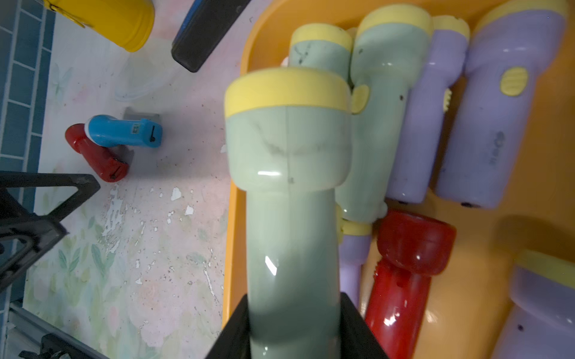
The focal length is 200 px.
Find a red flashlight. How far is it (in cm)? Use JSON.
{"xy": [110, 168], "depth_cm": 32.4}
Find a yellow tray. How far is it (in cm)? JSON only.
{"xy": [486, 253], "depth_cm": 15.1}
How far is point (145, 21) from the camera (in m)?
0.340
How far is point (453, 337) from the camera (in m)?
0.154
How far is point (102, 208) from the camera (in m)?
0.370
